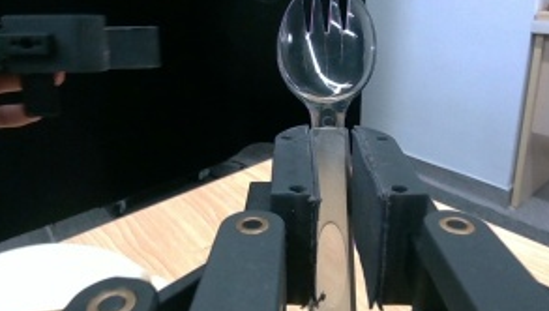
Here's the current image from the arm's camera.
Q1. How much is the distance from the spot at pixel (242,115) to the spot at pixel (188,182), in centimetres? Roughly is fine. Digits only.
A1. 32

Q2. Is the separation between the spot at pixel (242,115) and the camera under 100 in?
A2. yes

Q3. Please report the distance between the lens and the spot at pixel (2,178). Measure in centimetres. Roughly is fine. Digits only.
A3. 119

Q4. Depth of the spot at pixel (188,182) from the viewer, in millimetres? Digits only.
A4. 1512

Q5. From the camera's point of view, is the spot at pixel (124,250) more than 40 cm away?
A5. yes

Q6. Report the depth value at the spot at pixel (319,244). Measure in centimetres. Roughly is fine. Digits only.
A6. 9

